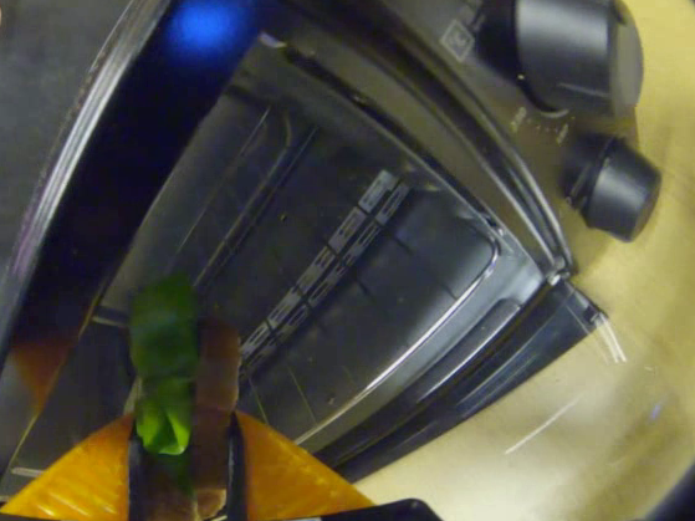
Q1. Calculate the distance from the open toaster oven at pixel column 377, row 199 to the spot at pixel column 412, row 484. Use cm. A rough figure will do.
A1. 17

Q2. Identify the one closer to the camera: the spot at pixel column 101, row 454 or the open toaster oven at pixel column 377, row 199.
A2. spot at pixel column 101, row 454

Q3. closest to cam between the spot at pixel column 358, row 323 and the spot at pixel column 13, row 165?
A3. spot at pixel column 358, row 323

Q4. How far does the spot at pixel column 381, row 302 lie from the point of view of this shot? Use cm. A rough figure will do.
A4. 20

Q5. Is the spot at pixel column 146, row 430 nearer to the camera than the spot at pixel column 412, row 484, or the other way round?
A5. spot at pixel column 146, row 430

Q6. The spot at pixel column 218, row 403 is how far from the camera? Use cm. A rough figure will do.
A6. 12

Q7. What's the as-the-crow-flies distance from the spot at pixel column 146, row 430 to the spot at pixel column 13, row 165? Use cm. A rough figure will do.
A7. 54

